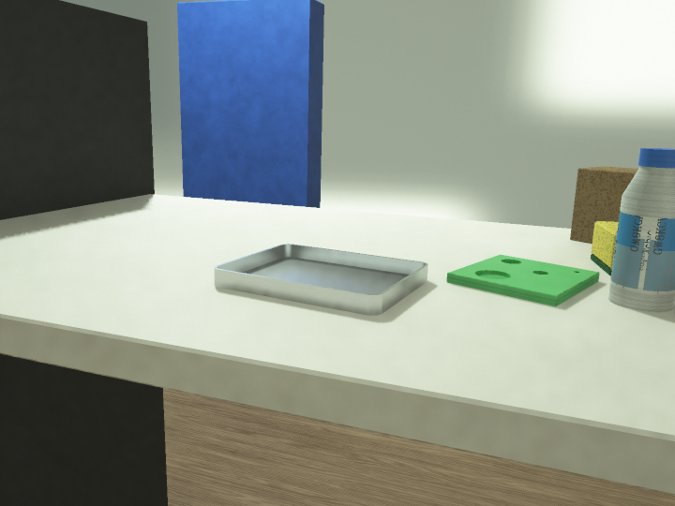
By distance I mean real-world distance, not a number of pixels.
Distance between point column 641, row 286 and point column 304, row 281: 26.1 centimeters
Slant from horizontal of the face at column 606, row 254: 90°
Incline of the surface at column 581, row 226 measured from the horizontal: 90°
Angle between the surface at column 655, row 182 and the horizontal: 66°
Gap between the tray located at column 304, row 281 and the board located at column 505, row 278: 1.7 centimeters
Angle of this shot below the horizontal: 13°
